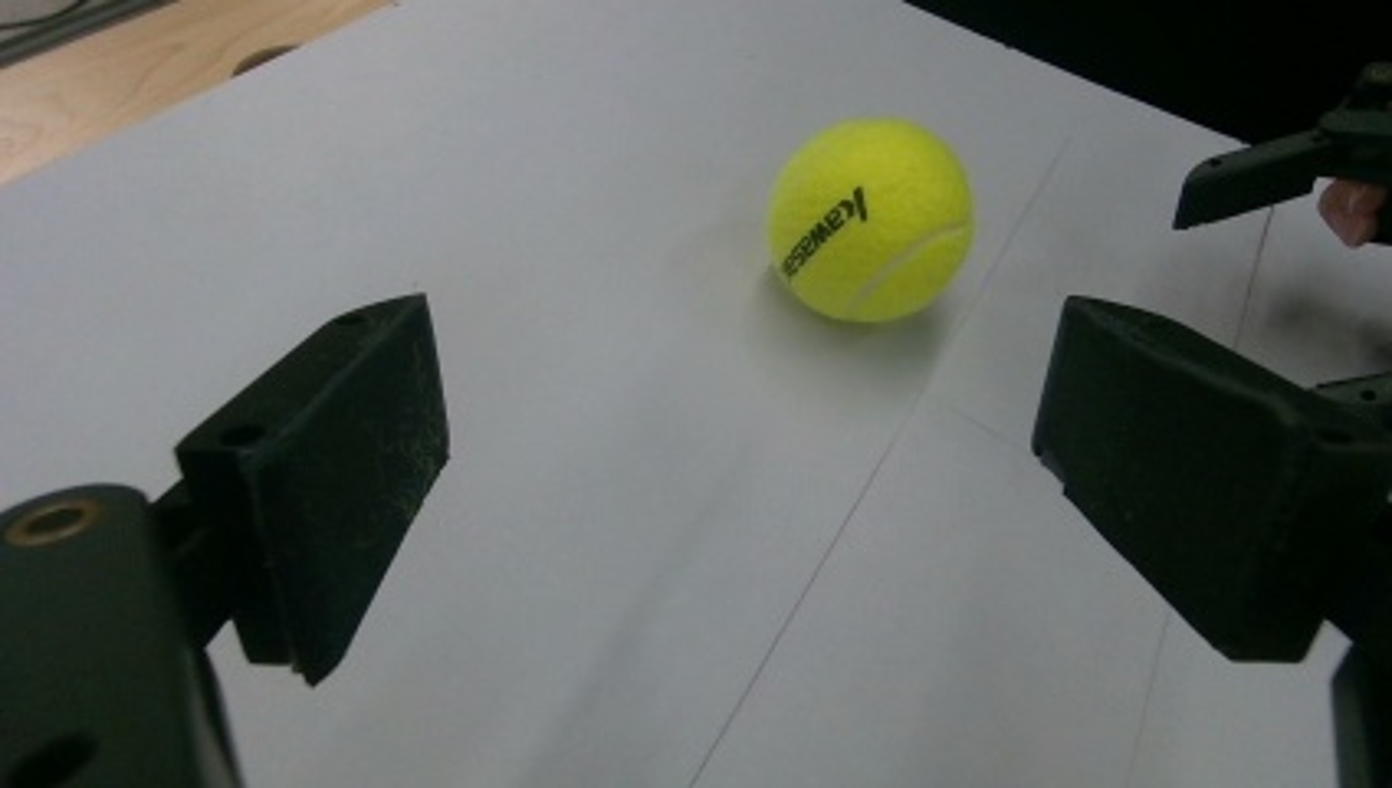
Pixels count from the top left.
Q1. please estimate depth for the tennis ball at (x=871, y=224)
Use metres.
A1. 0.208 metres from the camera.

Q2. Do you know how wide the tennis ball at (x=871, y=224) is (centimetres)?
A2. Just about 6.1 centimetres.

